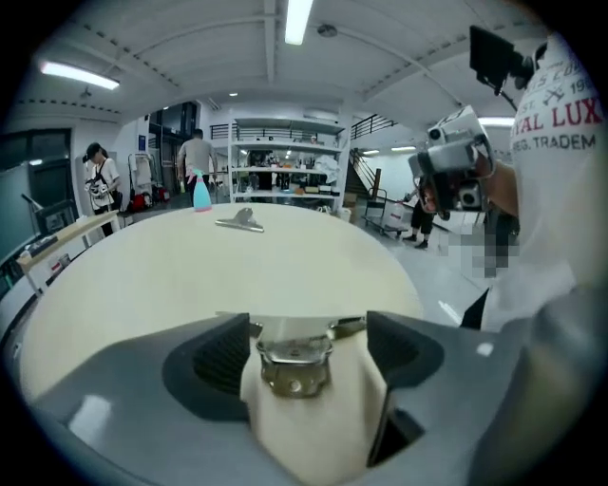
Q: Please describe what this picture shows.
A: The picture is a wide-angle view from a gripper over a pale round table bearing a spray bottle and a metal clip, in an indoor workspace with shelves and several people in the background.
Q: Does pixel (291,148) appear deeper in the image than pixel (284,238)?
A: yes
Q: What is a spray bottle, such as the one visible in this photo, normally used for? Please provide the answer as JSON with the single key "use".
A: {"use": "spraying liquid, such as a cleaning solution or water"}
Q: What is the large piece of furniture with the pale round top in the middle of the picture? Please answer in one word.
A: Table
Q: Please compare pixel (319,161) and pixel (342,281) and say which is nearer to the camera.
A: pixel (342,281)
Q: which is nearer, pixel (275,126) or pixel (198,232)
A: pixel (198,232)
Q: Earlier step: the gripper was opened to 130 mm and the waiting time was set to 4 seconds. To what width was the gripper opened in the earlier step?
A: The gripper was opened to 130 mm.
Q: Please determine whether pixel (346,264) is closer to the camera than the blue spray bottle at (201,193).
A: yes
